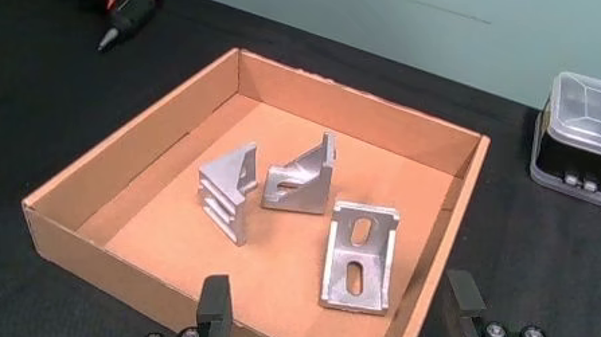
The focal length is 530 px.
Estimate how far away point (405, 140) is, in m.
0.383
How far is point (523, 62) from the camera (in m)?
0.722
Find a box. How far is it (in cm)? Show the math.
Pixel: (120, 219)
Endpoints: (88, 152), (436, 285)
Apparent size = √((436 − 88)² + (285 − 152)²) = 373 px
Actual size ≈ 20.1 cm
Depth = focal length × actual size ÷ apparent size = 530 × 20.1 ÷ 373 = 28.6 cm
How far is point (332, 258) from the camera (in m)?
0.288
